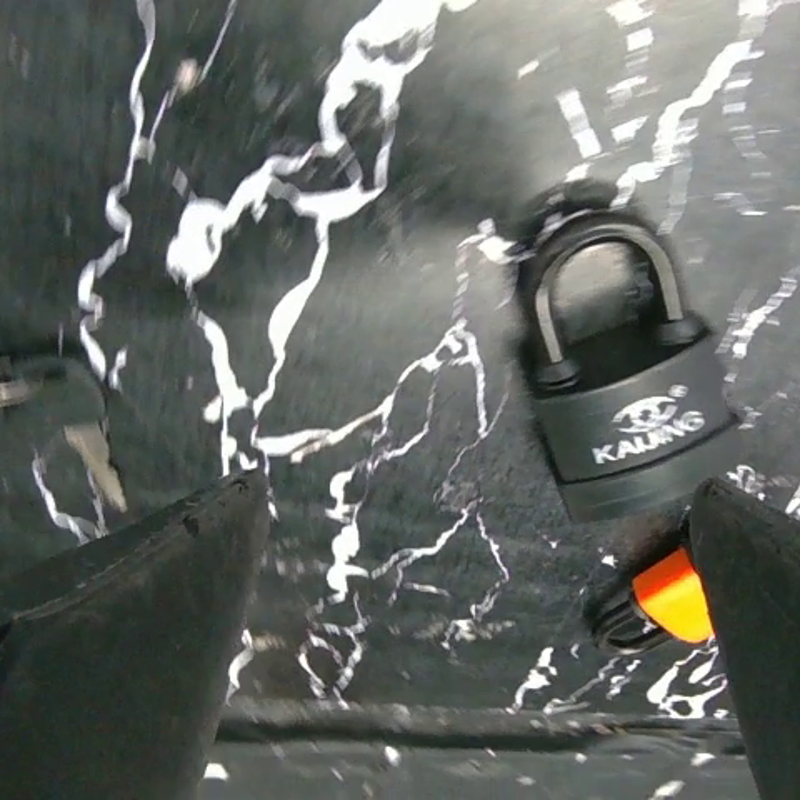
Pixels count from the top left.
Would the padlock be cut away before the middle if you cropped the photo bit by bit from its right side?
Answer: yes
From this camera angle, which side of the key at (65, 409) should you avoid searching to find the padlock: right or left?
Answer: left
